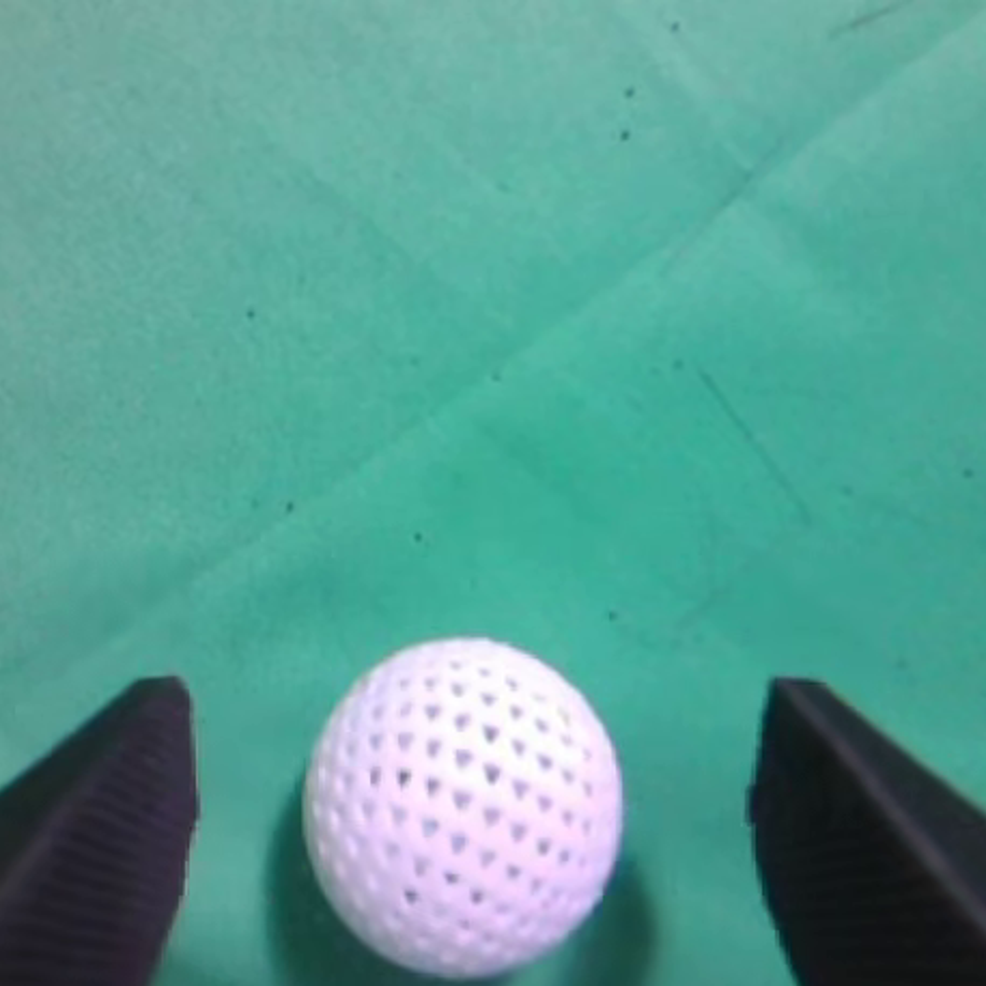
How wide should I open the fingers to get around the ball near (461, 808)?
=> 39 mm
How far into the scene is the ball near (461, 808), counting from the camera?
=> 119 mm
